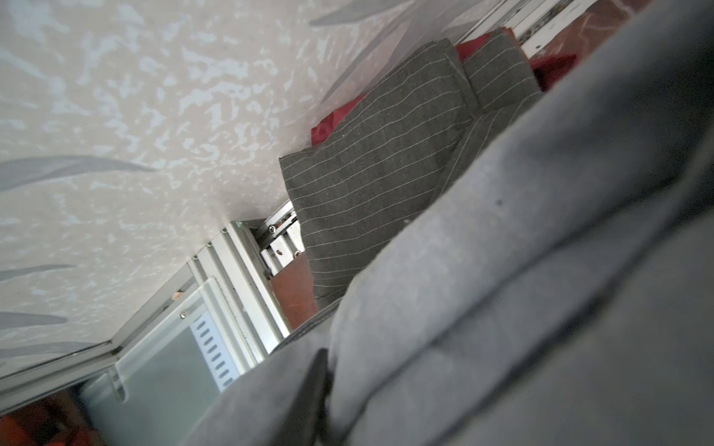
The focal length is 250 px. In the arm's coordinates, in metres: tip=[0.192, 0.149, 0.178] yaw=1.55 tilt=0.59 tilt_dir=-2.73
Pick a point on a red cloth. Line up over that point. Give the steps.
Red cloth: at (551, 67)
Going straight down, the gripper lands at: (353, 367)
Gap right in the picture ≈ 0.124 m
Gap up in the picture ≈ 0.167 m
Picture right, in the arm's axes = (cos(yaw), sin(yaw)) = (cos(1.55), sin(1.55)) = (0.021, 1.000)
Picture up, in the arm's axes = (-sin(yaw), cos(yaw)) = (-1.000, 0.021)
Move = gap right · picture right + gap up · picture up = 0.124 · (0.021, 1.000) + 0.167 · (-1.000, 0.021) = (-0.164, 0.128) m
Target = tip + move = (0.192, 0.149) + (-0.164, 0.128) = (0.028, 0.277) m
Length of the move = √((-0.164)² + 0.128²) = 0.208 m
Lined up to begin with (within 0.02 m)? 0.208 ≥ 0.02, so no
